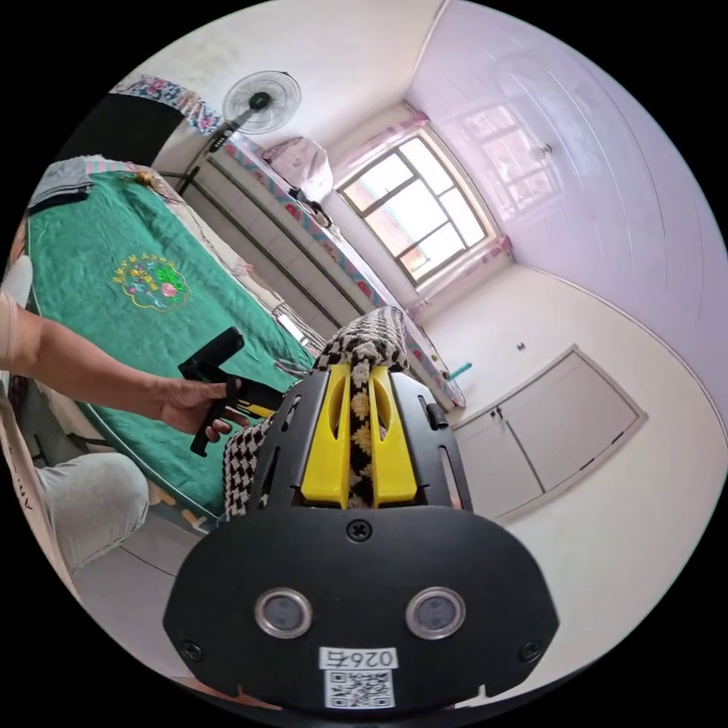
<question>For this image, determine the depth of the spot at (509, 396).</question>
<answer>It's roughly 2.04 m from the lens.</answer>
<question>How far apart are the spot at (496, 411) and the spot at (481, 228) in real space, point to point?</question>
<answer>3.18 m</answer>
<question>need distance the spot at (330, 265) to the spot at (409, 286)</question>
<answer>Estimated: 2.30 m.</answer>
